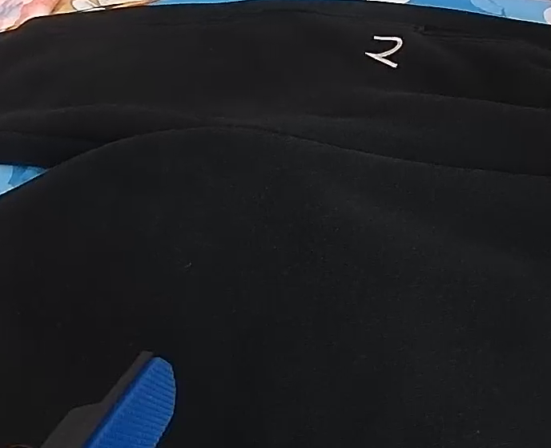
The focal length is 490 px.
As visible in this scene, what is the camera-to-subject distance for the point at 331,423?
0.193m

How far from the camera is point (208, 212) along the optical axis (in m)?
0.249

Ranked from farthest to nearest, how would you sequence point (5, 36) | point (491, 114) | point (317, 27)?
point (5, 36) → point (317, 27) → point (491, 114)

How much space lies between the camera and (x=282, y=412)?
199 millimetres

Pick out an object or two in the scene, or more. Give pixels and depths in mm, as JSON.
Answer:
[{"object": "small white logo", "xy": [384, 54], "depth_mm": 367}]

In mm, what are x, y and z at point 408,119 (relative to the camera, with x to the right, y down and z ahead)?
(81, -65, 293)

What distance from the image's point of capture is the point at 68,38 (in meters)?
0.471

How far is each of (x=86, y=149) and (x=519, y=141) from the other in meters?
0.284

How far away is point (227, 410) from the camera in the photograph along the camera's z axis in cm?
20.4

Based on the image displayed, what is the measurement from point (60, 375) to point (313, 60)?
0.937ft

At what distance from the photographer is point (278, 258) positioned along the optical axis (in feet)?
0.760

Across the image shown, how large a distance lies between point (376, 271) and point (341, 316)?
0.027 meters

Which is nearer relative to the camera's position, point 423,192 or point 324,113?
point 423,192

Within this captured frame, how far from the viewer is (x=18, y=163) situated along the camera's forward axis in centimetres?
36.2

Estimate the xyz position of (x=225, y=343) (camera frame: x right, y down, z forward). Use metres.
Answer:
(-0.024, 0.053, 0.219)

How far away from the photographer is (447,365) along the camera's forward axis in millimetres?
197

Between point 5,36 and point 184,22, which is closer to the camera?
point 184,22

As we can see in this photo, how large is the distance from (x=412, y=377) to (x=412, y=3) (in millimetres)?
388
